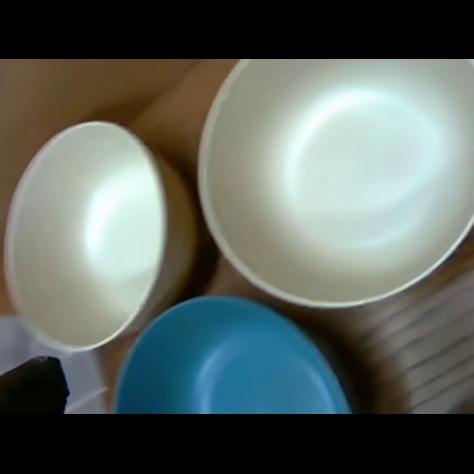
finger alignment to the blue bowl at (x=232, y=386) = Left by 28 mm, then down by 174 mm
